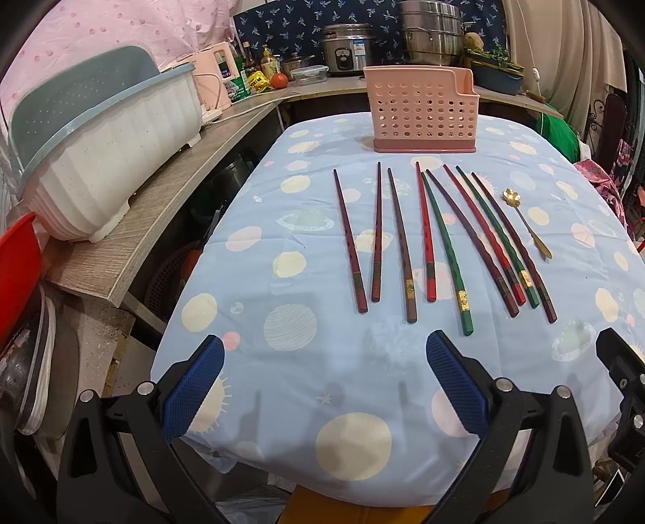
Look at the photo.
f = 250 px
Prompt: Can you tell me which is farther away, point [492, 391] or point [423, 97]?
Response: Point [423, 97], I'd say.

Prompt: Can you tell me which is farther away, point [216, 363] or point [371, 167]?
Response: Point [371, 167], I'd say.

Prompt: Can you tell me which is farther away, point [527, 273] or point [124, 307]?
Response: Point [124, 307], I'd say.

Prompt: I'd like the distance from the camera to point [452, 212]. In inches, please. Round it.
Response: 10 in or so.

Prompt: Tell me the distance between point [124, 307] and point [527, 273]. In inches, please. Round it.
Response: approx 19 in

